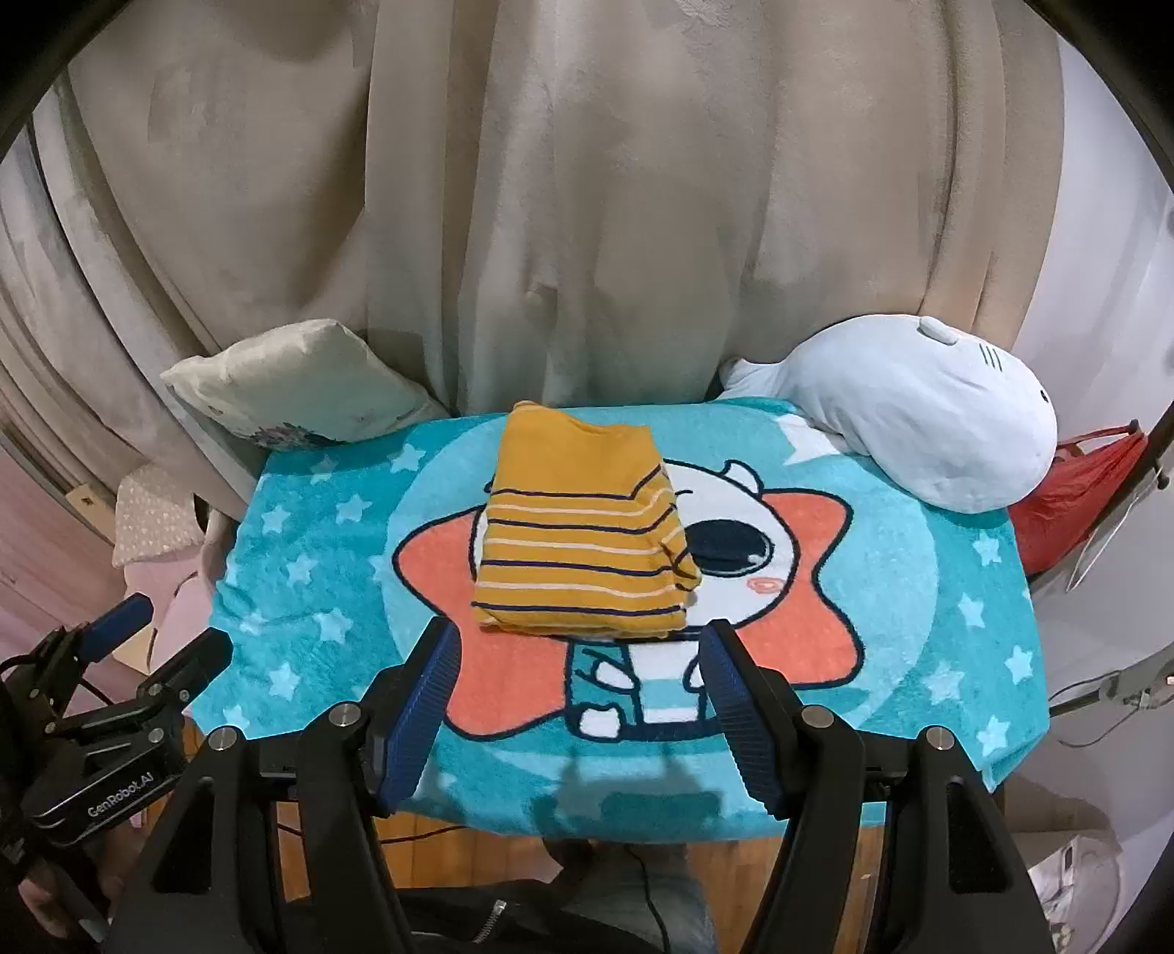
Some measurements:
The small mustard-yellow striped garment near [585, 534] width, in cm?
20.4 cm.
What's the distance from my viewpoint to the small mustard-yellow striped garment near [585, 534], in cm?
43.9 cm.
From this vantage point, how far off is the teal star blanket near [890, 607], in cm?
40.2 cm.
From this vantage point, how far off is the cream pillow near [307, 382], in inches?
17.1 in.
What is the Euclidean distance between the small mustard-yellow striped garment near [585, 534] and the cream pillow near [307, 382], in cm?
36.0 cm.
